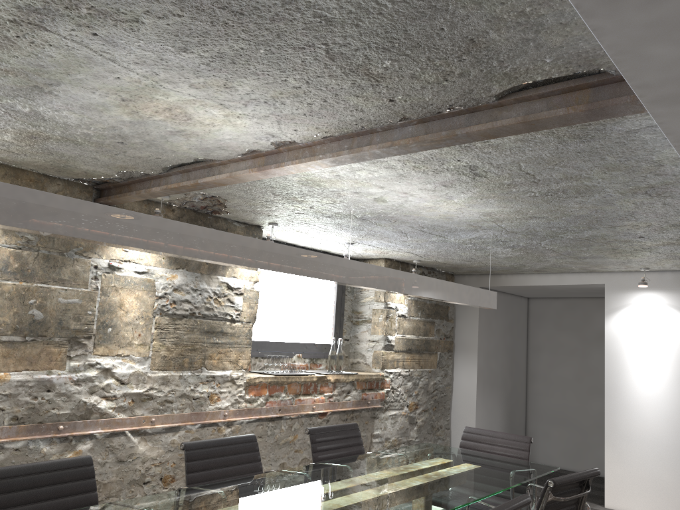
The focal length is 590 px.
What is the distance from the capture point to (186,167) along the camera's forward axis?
2.85 metres

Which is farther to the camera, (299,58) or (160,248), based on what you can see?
(160,248)

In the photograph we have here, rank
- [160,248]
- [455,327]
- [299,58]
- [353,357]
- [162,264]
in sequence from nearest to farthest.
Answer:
[299,58] → [160,248] → [162,264] → [353,357] → [455,327]

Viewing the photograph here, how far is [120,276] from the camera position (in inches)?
136

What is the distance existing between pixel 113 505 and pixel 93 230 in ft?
3.74

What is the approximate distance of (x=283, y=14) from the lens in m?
1.41

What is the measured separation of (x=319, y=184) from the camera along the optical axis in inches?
118

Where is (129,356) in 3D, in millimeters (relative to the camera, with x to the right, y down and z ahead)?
(-1242, 599, 3481)

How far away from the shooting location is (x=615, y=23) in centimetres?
112

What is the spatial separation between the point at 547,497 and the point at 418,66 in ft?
6.44

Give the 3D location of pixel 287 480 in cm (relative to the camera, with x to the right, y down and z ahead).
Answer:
(-25, 106, 276)

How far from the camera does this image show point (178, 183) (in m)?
2.86

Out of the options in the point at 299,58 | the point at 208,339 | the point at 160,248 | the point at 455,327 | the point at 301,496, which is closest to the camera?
the point at 299,58

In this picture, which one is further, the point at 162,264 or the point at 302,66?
the point at 162,264

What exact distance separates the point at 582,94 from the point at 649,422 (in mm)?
4495

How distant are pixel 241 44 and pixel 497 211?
84.8 inches

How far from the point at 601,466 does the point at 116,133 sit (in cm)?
642

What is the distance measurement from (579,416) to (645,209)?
4.49 m

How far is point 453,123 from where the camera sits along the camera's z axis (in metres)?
1.96

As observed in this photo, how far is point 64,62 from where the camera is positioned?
1.76 metres

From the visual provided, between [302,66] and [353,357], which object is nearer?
[302,66]

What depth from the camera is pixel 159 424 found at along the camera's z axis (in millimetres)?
3577

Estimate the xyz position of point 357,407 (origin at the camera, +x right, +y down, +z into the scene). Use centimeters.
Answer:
(15, 131, 508)
